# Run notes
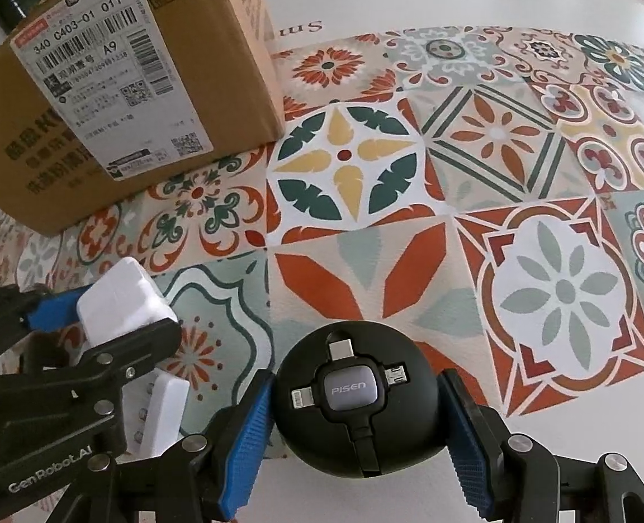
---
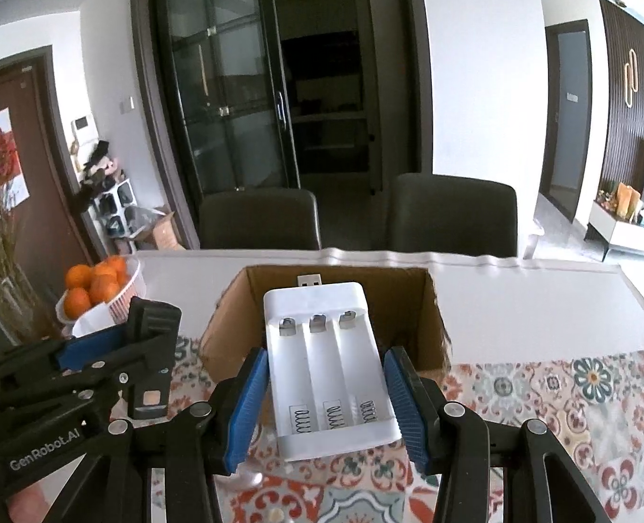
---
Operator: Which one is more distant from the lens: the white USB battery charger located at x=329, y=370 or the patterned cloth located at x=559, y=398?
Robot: the patterned cloth
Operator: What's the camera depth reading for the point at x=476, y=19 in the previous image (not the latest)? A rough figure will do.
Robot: roughly 0.24 m
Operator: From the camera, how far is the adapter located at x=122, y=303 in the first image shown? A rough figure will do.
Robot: roughly 0.14 m
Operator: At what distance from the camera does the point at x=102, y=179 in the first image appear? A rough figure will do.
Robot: roughly 0.19 m
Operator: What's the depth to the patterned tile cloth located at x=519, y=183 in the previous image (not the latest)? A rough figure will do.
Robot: roughly 0.16 m
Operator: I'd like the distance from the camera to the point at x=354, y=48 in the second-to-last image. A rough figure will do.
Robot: roughly 0.24 m
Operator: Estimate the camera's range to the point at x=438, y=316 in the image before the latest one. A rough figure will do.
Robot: roughly 0.14 m
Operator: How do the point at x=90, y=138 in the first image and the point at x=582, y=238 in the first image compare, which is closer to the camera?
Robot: the point at x=582, y=238 in the first image
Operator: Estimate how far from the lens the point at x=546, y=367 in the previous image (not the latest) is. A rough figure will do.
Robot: roughly 0.12 m
